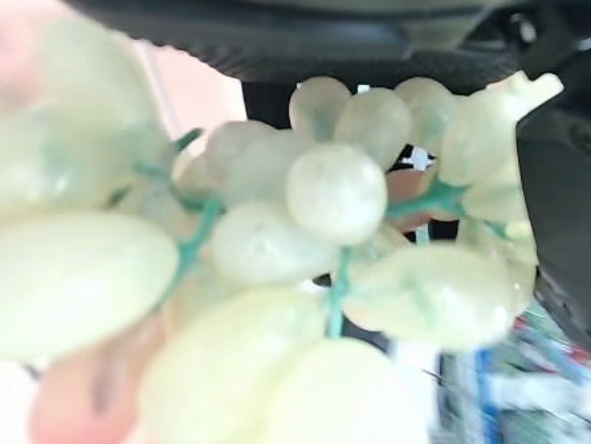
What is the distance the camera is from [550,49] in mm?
50

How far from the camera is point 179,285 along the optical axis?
9.0 cm

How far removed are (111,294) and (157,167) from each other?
0.118ft

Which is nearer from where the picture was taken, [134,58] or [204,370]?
[204,370]

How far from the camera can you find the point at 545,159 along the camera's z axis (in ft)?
0.198

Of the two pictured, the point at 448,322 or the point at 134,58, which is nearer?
the point at 448,322

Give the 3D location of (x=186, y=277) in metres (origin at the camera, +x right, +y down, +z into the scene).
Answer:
(-0.023, 0.012, 0.090)

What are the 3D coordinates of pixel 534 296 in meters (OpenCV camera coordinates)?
(0.056, 0.017, 0.088)

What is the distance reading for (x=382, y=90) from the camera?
0.095 metres

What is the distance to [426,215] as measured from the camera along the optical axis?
100 mm

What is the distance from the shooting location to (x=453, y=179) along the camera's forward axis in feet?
0.299

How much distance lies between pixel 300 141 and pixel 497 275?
5.4cm

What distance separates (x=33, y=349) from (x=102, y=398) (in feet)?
0.106

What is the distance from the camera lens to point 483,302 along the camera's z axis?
76mm

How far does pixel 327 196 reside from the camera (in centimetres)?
7.9

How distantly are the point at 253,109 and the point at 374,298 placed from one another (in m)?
0.083

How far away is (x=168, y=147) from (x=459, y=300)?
0.077 meters

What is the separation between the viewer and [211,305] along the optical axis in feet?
0.286

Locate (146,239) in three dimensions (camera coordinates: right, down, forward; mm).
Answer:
(-28, 3, 83)

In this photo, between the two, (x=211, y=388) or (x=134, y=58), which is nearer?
(x=211, y=388)

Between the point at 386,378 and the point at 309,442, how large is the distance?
0.054 feet
